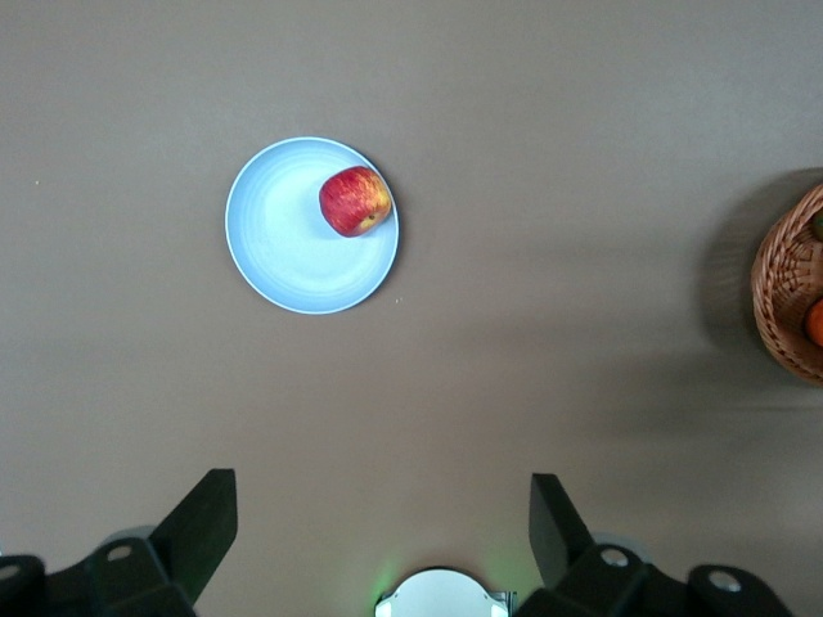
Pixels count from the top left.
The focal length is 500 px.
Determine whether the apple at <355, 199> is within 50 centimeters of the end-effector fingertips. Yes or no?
Yes
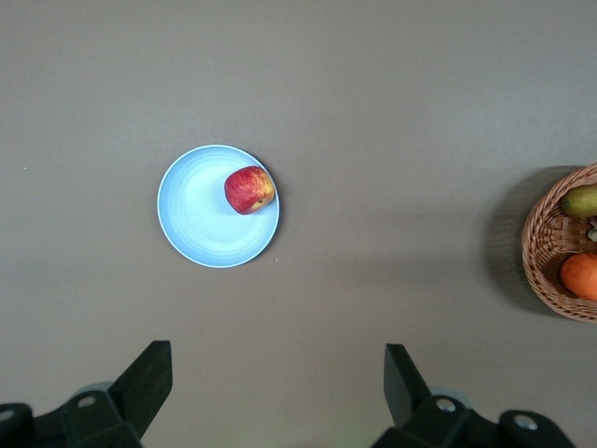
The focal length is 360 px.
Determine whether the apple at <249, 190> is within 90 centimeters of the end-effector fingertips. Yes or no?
Yes
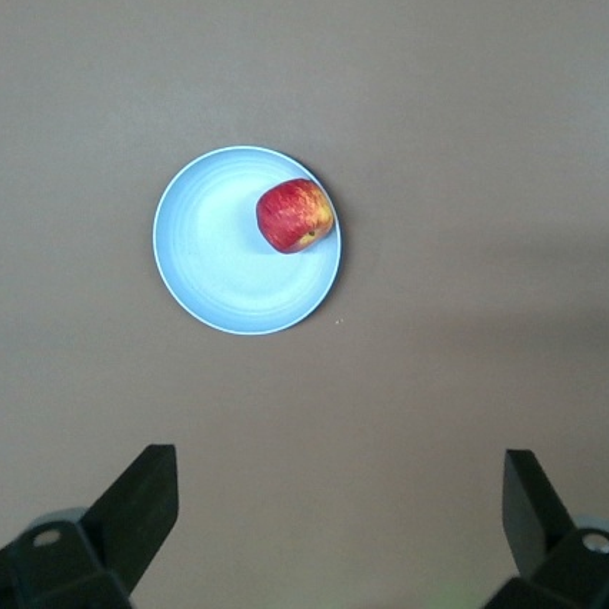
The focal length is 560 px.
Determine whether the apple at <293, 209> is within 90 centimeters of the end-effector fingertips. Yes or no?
Yes
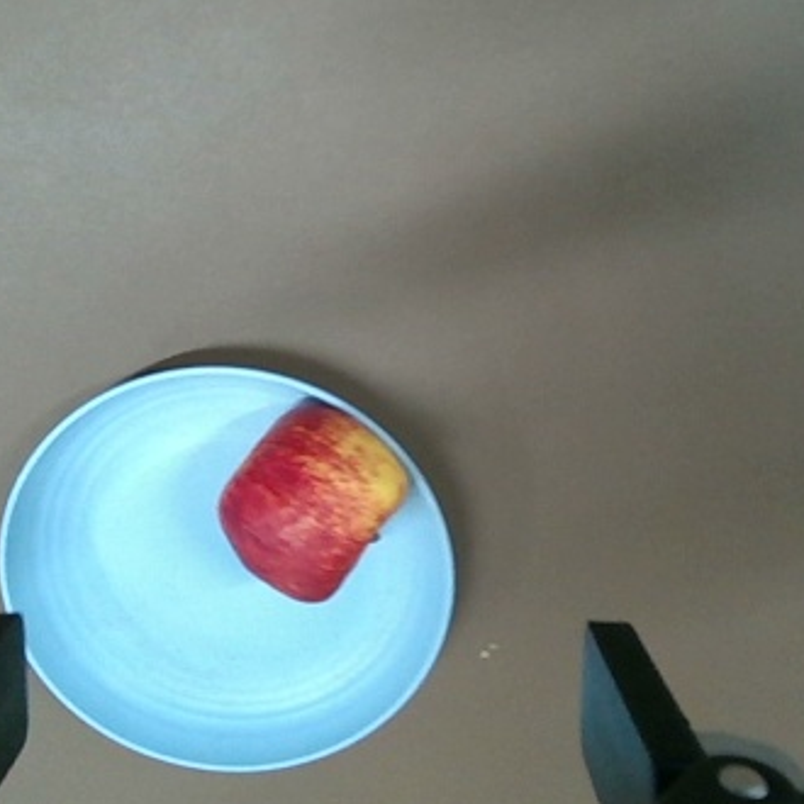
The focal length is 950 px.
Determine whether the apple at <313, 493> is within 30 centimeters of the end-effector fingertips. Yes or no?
Yes
